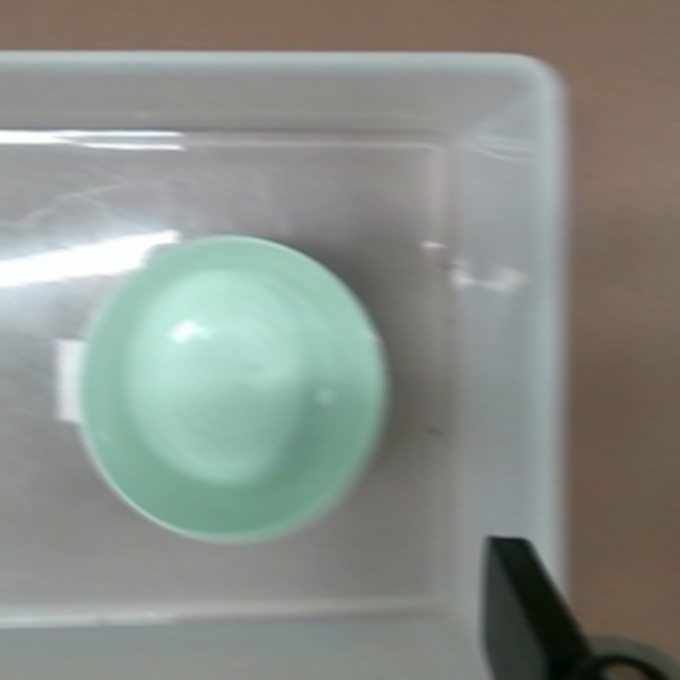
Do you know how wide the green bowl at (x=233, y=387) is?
About 13.0 cm.
